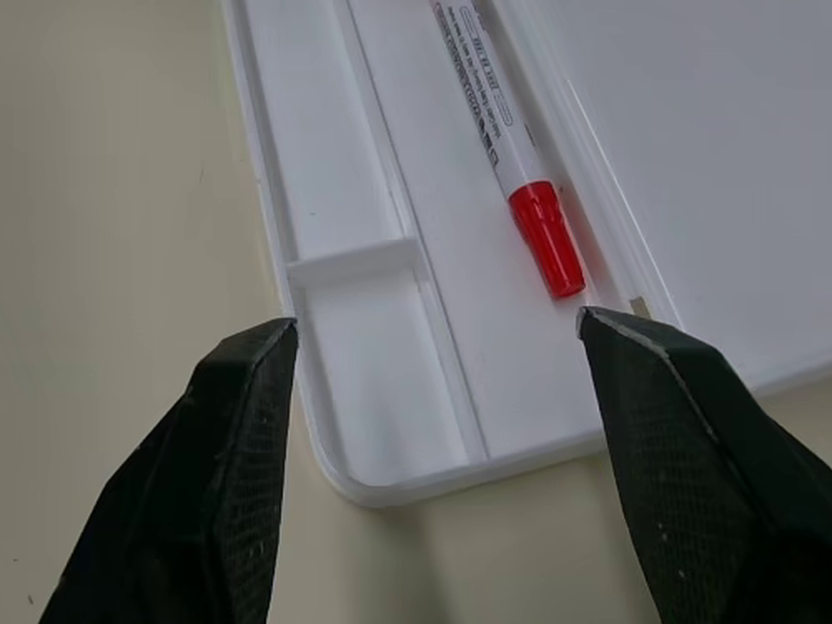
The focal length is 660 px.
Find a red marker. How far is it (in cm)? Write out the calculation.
Pixel: (524, 182)
Edge pixels: (480, 133), (521, 116)
Size in the image = sqrt((521 - 480)^2 + (133 - 116)^2) = 44 px
Physical size: about 1.3 cm
Distance from the camera = focal length * physical size / size in the image = 660 * 1.3 / 44 = 19.5 cm
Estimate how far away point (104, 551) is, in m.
0.060
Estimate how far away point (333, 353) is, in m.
0.174
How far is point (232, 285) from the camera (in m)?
0.184
